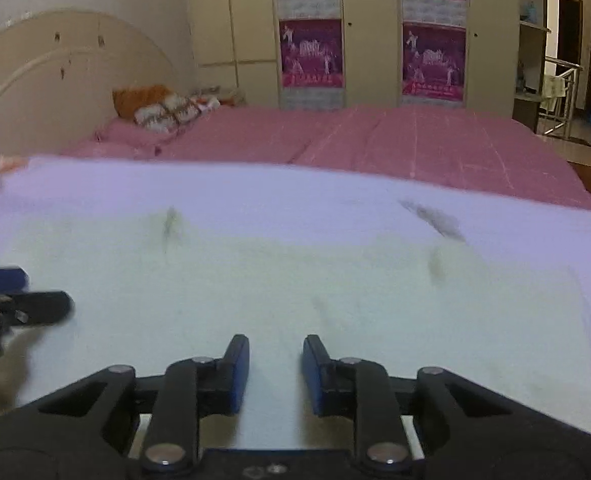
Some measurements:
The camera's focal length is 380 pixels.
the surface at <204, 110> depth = 1996 mm.
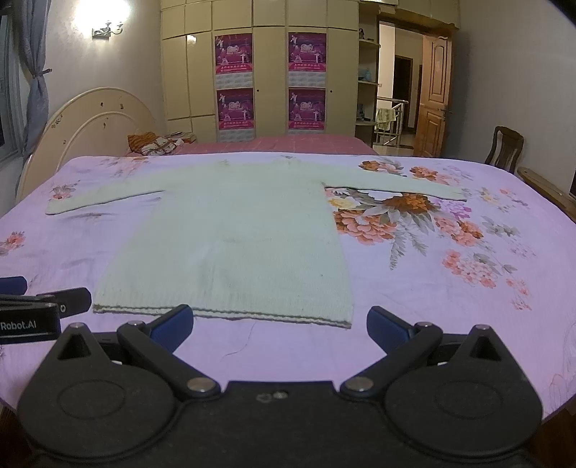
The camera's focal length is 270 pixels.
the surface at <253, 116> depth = 2660 mm.
